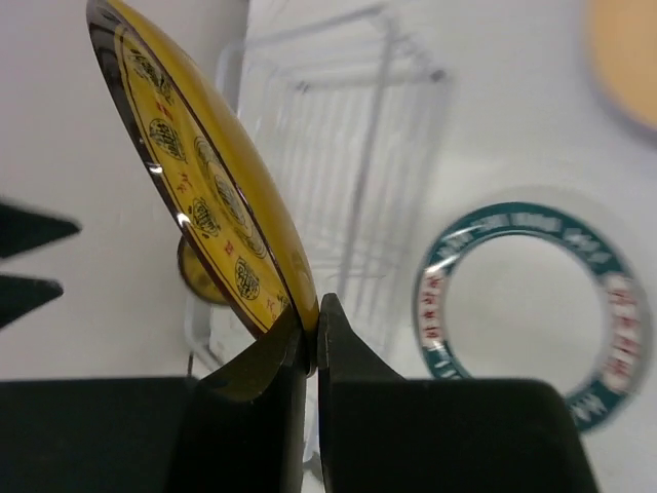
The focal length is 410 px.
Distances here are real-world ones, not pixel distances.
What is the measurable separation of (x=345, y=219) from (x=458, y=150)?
168mm

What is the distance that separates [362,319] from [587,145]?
28.2 cm

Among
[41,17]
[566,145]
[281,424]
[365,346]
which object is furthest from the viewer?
[41,17]

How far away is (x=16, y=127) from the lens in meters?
0.604

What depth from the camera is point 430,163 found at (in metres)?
0.405

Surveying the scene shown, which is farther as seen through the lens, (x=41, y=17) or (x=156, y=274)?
(x=156, y=274)

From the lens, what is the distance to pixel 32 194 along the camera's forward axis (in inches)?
24.85

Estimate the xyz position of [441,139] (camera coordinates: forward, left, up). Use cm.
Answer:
(39.6, -10.9, 10.8)

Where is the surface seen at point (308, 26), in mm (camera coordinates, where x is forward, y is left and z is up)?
(576, 31, 319)

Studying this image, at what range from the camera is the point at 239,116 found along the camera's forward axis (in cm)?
73.3

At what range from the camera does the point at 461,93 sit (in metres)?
0.381

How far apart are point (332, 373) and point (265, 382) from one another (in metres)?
0.013

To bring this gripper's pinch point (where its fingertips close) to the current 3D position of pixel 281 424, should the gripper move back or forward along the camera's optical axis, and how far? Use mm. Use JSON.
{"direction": "back", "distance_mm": 87}

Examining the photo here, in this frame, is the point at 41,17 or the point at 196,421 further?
the point at 41,17

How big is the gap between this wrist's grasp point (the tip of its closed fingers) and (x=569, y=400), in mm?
237

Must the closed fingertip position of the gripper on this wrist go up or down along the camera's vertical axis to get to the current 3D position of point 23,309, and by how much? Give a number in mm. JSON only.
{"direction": "down", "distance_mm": 24}

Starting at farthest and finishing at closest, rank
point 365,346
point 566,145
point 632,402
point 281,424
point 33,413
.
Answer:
point 566,145 → point 632,402 → point 365,346 → point 281,424 → point 33,413

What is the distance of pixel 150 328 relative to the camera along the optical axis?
79.3 cm

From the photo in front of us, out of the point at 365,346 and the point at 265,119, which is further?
the point at 265,119

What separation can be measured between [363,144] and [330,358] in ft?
1.387

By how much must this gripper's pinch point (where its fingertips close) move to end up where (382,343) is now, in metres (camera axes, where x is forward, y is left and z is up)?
(0.299, -0.062, -0.084)

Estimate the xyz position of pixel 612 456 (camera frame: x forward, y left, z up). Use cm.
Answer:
(27.9, -19.6, -14.4)

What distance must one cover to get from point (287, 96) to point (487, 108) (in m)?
0.340

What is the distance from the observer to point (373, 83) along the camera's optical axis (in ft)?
1.550

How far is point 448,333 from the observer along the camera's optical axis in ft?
1.193

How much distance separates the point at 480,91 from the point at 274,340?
34.8 centimetres

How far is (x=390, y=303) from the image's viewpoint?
441 mm
